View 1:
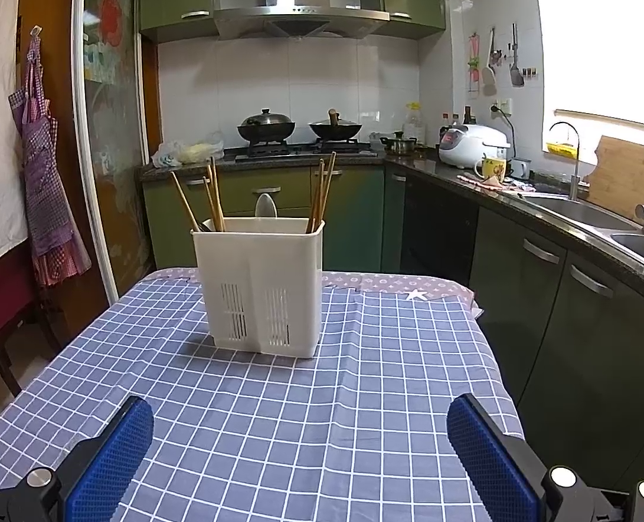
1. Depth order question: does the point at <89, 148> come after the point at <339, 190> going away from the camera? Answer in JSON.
{"result": false}
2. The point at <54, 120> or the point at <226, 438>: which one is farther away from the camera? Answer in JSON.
{"result": "point at <54, 120>"}
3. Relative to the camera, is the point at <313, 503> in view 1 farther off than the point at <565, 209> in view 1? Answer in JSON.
{"result": false}
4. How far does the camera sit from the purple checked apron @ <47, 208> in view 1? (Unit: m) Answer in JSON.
{"result_m": 1.060}
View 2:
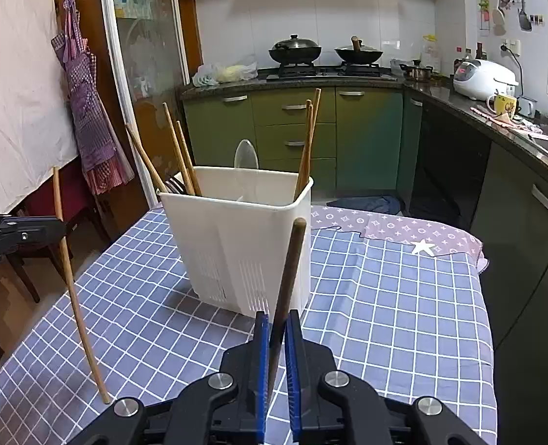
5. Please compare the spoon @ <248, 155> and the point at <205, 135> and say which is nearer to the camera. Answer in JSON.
{"result": "spoon @ <248, 155>"}
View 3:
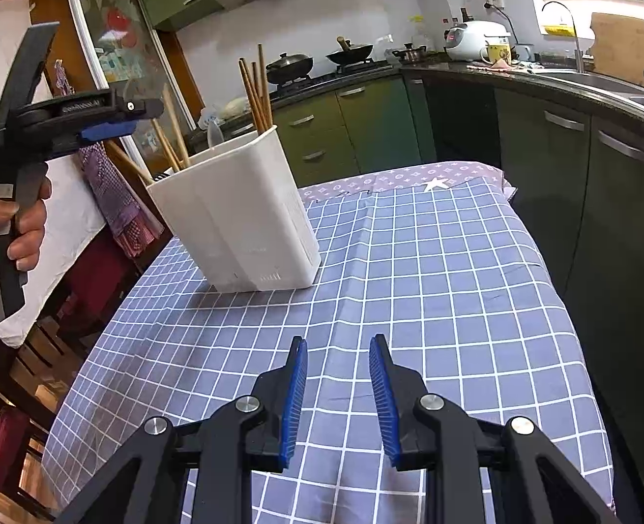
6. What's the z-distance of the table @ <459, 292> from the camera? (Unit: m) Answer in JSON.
{"result_m": 0.241}
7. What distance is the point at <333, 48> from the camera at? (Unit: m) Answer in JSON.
{"result_m": 1.739}
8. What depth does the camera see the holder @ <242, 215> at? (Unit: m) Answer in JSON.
{"result_m": 0.262}
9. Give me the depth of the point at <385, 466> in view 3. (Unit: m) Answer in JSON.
{"result_m": 0.154}
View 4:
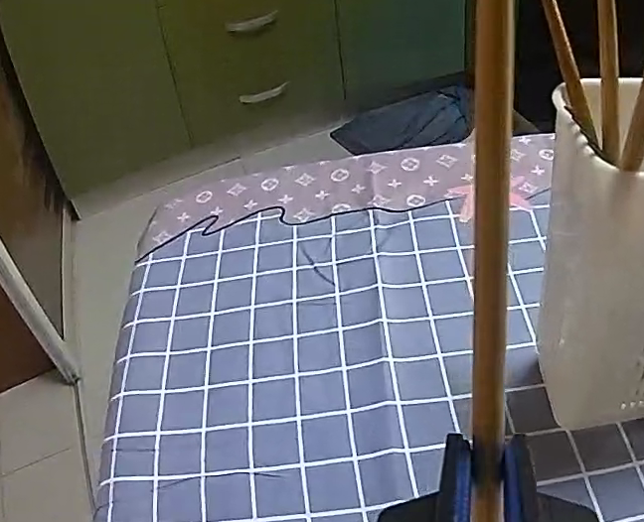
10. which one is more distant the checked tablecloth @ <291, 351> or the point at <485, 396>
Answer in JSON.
{"result": "checked tablecloth @ <291, 351>"}
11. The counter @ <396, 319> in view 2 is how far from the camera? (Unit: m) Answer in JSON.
{"result_m": 0.309}
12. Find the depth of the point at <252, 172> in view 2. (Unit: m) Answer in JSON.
{"result_m": 0.290}
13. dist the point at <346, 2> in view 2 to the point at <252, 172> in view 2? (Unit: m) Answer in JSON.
{"result_m": 2.082}
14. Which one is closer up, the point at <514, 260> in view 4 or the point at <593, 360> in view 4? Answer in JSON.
{"result": "point at <593, 360> in view 4"}
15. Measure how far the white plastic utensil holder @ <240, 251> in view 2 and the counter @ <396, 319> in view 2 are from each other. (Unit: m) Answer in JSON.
{"result_m": 0.194}
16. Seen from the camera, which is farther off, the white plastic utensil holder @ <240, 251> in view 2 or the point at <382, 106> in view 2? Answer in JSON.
{"result": "point at <382, 106> in view 2"}
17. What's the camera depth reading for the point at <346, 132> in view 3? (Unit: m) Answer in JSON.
{"result_m": 1.630}
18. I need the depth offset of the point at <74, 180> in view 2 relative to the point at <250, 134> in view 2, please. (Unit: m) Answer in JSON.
{"result_m": -0.458}
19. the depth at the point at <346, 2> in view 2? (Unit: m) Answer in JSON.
{"result_m": 1.636}
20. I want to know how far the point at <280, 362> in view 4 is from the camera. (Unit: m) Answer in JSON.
{"result_m": 0.334}
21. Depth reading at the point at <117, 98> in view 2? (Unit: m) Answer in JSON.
{"result_m": 1.068}
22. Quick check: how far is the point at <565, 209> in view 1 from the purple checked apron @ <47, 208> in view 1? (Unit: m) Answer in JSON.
{"result_m": 1.817}
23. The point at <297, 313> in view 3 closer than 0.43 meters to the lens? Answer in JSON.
{"result": true}
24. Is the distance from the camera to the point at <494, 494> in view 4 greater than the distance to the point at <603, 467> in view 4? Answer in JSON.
{"result": false}
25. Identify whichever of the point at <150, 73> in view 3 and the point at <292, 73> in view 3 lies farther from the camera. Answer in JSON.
{"result": "point at <292, 73> in view 3"}
